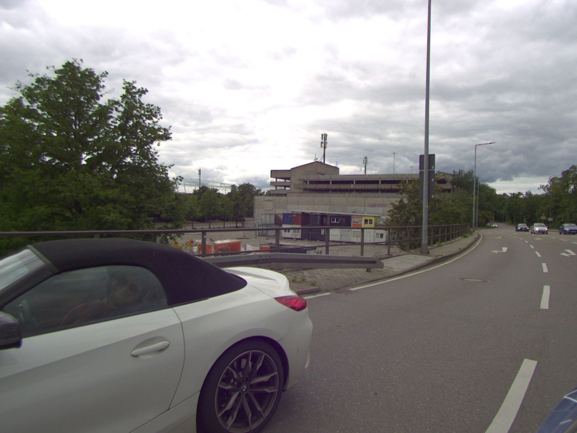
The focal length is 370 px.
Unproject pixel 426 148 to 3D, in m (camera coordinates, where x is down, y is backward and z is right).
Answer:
(-2.53, -14.43, 5.36)

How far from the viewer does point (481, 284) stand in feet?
28.3

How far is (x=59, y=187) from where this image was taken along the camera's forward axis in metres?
13.8

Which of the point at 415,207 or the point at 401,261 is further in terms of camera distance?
the point at 415,207

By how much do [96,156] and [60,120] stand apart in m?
2.37

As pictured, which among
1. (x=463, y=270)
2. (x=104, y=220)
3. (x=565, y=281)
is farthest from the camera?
(x=104, y=220)

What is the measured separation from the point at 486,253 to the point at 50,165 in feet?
64.6

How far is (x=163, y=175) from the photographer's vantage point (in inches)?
798

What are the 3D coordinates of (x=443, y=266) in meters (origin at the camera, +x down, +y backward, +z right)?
(1.55, -11.90, 4.96)

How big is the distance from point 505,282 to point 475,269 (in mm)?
2492

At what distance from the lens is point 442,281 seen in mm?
8972

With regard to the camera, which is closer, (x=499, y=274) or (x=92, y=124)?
(x=499, y=274)

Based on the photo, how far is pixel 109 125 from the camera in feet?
54.9

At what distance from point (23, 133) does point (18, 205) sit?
9.91ft

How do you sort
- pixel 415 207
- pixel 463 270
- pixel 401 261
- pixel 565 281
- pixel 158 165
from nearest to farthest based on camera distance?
pixel 565 281, pixel 463 270, pixel 401 261, pixel 158 165, pixel 415 207

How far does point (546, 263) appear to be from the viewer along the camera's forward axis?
1329cm

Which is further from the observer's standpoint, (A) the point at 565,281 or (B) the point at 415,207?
(B) the point at 415,207

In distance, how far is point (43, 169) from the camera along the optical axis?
15189mm

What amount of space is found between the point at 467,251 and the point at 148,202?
15.1 metres

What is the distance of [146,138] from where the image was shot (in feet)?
56.5

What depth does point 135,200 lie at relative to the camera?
1692 centimetres

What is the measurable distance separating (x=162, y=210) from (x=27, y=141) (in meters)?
6.18

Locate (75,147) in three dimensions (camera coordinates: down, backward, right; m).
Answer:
(-2.92, -15.94, -9.38)
